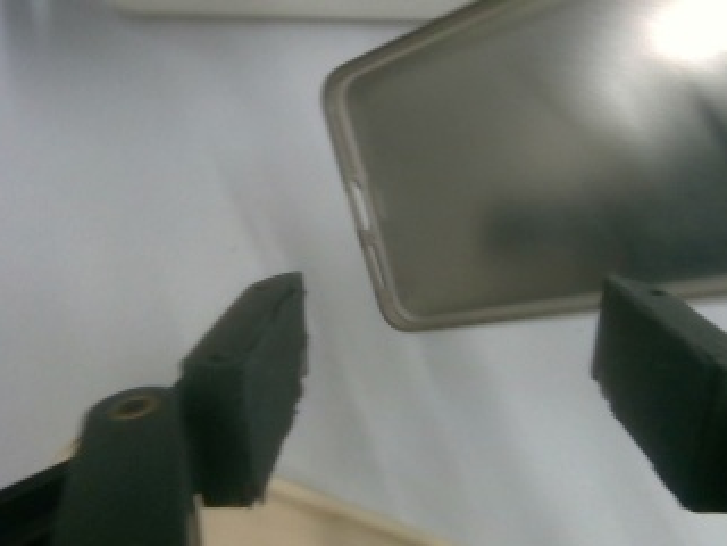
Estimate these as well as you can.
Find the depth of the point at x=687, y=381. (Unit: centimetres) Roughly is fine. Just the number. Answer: 7
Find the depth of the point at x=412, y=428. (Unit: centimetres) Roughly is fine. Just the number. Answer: 18
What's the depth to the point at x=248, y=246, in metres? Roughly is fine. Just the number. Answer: 0.20
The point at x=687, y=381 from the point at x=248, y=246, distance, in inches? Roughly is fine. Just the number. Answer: 6
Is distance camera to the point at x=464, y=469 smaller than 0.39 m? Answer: Yes
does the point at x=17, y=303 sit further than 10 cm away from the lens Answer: Yes
